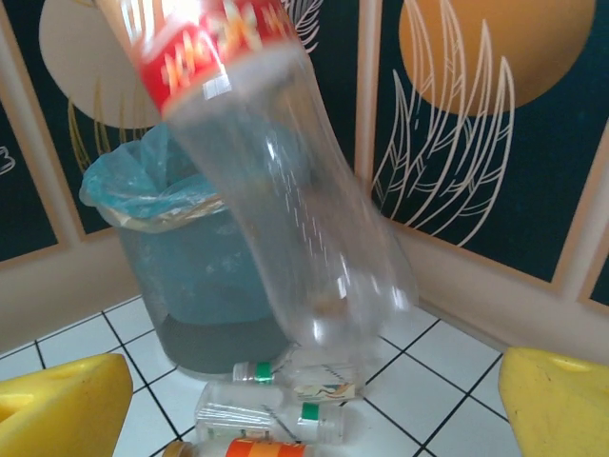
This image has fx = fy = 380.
Please estimate how far the white-capped bottle at (233, 409) lies ahead of the gripper tips along its pointing axis. Give it in meters.
=> 0.220 metres.
Where do I need to move, side to side and up and down, to be pointing at the white-capped bottle at (233, 409)? Give it in meters.
=> 0.082 metres to the left; 0.294 metres down.
